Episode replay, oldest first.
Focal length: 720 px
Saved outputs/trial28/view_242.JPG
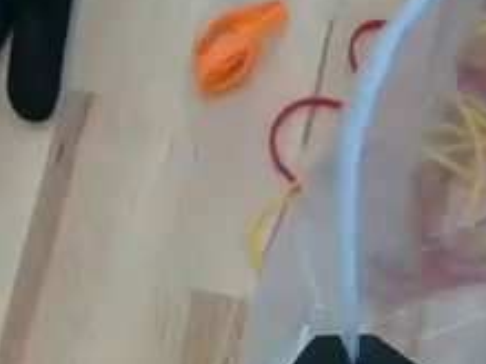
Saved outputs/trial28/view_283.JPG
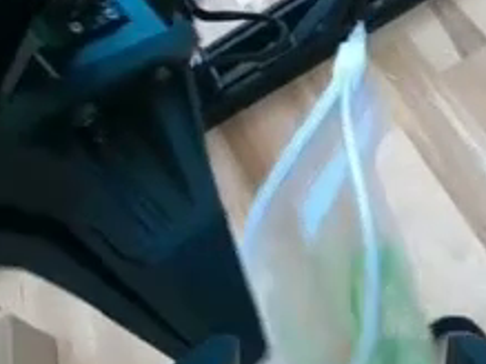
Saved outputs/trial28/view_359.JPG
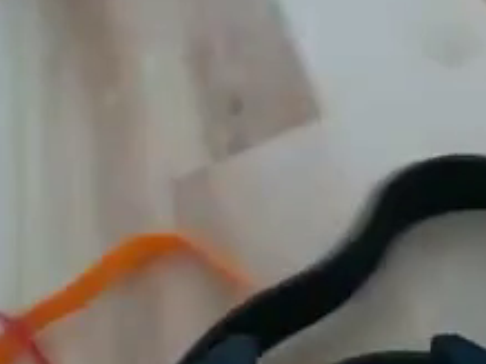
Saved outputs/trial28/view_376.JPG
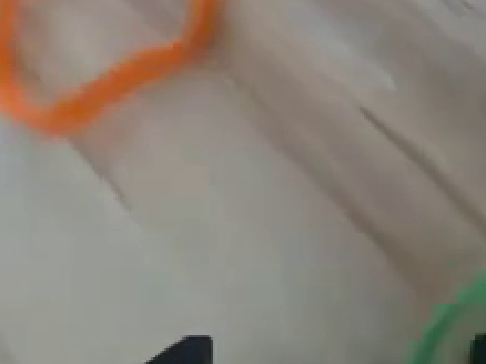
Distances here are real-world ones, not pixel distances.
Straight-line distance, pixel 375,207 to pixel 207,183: 3.1 centimeters.
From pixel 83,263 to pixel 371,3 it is 7.2 centimeters.
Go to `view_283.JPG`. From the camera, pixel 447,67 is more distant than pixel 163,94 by 35.0 centimeters.
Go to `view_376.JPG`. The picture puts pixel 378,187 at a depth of 11.3 centimeters.
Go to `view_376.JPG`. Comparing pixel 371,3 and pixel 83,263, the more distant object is pixel 83,263.
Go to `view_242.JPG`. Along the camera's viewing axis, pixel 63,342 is 26.1 centimeters out.
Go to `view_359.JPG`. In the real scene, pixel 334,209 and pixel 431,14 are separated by 5.8 centimeters, point to point.
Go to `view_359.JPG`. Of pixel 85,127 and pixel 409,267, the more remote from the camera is pixel 85,127.
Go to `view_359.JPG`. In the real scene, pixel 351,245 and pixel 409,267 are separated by 1.2 centimeters, point to point.
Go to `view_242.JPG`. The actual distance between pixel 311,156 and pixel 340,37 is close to 4.9 centimeters.
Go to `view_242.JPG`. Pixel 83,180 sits 27.4 centimeters from the camera.
